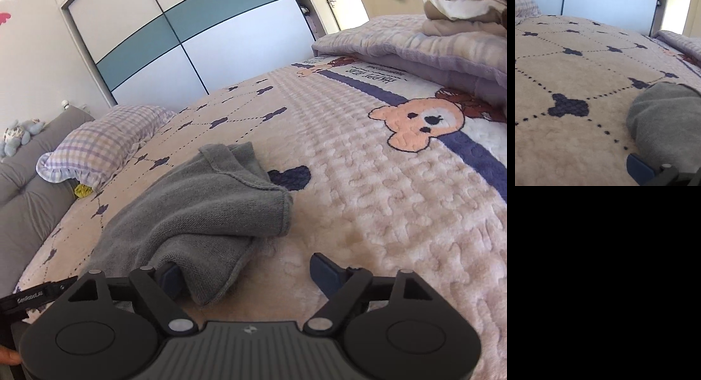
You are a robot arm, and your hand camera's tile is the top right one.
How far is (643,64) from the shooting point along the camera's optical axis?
591 millimetres

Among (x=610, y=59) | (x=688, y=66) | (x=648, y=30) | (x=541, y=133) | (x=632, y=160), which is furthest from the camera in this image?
(x=648, y=30)

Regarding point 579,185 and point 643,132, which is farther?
point 643,132

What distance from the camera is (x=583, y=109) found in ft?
0.854

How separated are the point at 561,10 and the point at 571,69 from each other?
4.478 ft

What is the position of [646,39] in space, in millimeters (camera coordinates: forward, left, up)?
(1073, -245, 322)

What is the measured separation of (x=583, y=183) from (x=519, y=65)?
0.292 meters

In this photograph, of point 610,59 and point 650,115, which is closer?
point 650,115

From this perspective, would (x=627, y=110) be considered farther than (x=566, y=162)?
Yes

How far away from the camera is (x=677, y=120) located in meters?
0.208

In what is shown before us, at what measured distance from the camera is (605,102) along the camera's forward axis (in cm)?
29.6

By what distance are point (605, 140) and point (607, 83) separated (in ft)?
0.551

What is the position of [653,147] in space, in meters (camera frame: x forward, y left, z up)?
(0.181, -0.049, -0.055)

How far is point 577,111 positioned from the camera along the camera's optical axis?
251 millimetres

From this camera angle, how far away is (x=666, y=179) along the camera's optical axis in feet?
0.264

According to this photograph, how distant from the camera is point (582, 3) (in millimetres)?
1514

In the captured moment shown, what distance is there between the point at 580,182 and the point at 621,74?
32.0cm

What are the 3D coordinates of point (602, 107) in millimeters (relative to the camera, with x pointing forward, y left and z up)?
(279, 8, -22)

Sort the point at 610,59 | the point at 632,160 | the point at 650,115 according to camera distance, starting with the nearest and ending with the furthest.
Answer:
1. the point at 632,160
2. the point at 650,115
3. the point at 610,59

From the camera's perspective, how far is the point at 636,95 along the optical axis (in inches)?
13.90

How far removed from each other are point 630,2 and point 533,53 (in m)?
1.431

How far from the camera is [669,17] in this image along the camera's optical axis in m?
2.499

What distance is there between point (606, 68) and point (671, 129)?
0.289 metres
